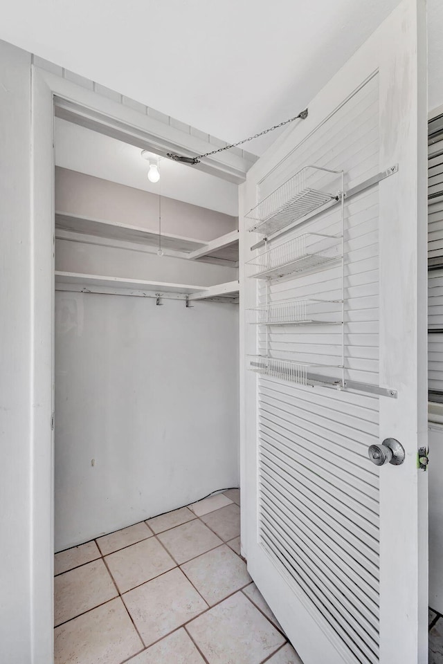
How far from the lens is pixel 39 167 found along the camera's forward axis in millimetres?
1109

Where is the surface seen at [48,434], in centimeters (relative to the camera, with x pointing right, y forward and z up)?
(-66, 112, -39)

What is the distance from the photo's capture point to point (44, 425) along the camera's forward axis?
3.64 ft

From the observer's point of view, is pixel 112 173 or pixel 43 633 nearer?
pixel 43 633

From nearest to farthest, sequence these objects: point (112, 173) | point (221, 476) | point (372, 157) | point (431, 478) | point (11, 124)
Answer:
point (372, 157), point (11, 124), point (431, 478), point (112, 173), point (221, 476)

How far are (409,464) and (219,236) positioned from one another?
7.26 ft

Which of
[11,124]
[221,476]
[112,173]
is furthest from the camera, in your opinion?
[221,476]

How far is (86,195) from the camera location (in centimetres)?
193

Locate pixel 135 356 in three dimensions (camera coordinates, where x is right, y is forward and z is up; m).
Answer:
(-0.62, 2.10, -0.18)

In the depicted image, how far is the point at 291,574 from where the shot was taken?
4.05ft

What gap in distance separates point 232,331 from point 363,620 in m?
1.93

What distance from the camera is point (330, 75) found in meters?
1.13

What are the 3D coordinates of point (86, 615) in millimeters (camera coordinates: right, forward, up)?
(-645, 1398, -1361)

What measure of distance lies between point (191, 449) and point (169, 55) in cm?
233

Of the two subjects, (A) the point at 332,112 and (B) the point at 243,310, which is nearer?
(A) the point at 332,112

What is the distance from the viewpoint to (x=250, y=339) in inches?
64.5

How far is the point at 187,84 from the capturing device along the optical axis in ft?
3.89

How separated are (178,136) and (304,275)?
96 centimetres

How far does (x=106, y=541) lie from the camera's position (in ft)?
6.22

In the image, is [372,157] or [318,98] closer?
[372,157]

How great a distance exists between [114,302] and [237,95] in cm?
137

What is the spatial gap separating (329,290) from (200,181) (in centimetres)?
142

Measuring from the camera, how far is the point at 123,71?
1138 mm
